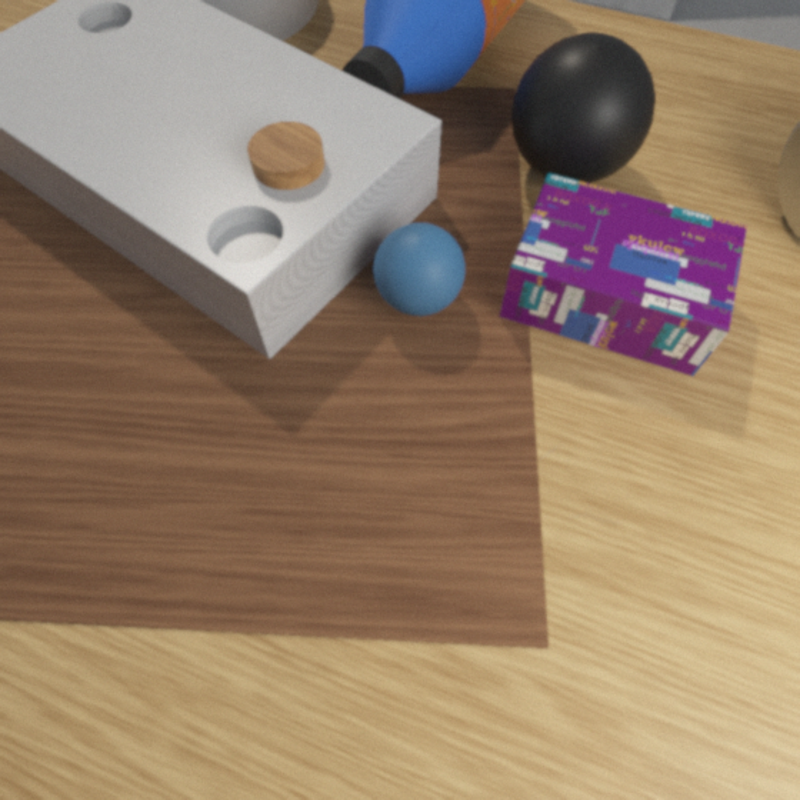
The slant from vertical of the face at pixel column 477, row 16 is 22°.
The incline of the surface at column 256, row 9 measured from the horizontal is 90°.
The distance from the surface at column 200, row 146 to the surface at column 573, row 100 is 16 cm.
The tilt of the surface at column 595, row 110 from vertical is 39°.
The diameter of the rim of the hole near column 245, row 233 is 3 cm.
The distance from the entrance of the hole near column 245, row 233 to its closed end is 1 cm.
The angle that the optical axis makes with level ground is 61°.
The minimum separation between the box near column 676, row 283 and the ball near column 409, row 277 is 2 cm.
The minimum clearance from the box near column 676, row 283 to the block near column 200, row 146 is 5 cm.
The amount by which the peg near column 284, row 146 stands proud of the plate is 1 cm.
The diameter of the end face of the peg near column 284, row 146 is 3 cm.
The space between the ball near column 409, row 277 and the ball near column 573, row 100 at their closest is 6 cm.
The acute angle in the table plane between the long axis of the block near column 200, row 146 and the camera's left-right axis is 38°.
